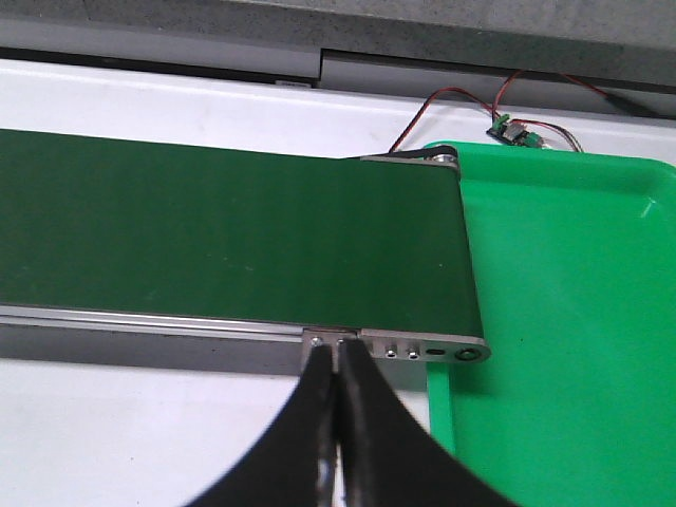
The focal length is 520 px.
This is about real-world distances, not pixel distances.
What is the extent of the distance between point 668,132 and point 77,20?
2.015 ft

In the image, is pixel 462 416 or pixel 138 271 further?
pixel 462 416

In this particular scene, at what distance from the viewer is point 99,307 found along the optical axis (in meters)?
0.305

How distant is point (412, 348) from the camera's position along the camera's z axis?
1.027 feet

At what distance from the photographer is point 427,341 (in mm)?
309

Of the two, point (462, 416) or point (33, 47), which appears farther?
point (33, 47)

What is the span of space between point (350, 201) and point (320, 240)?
0.043m

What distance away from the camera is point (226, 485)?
0.211 feet

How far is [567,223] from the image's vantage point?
0.464 metres

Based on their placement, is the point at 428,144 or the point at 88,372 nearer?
the point at 88,372

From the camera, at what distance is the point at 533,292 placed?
0.414 meters

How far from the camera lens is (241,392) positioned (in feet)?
1.150

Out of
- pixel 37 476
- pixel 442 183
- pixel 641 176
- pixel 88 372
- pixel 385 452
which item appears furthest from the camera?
pixel 641 176

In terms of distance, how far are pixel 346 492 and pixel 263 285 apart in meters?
0.240

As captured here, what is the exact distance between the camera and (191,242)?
0.339m

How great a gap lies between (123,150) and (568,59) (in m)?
0.417

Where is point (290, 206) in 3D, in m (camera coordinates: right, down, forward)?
(-0.031, -0.025, 0.366)

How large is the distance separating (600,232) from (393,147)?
0.201 meters

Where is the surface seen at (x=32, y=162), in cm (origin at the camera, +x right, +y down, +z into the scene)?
(-21.3, -5.6, 36.9)

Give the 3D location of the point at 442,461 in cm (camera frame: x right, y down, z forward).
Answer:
(1.4, 2.9, 6.9)

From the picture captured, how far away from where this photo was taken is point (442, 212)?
37.3cm

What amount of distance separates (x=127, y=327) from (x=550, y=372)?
0.285 meters

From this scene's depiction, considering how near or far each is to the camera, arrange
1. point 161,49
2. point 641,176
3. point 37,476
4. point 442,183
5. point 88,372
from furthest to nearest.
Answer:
point 161,49 → point 641,176 → point 442,183 → point 88,372 → point 37,476
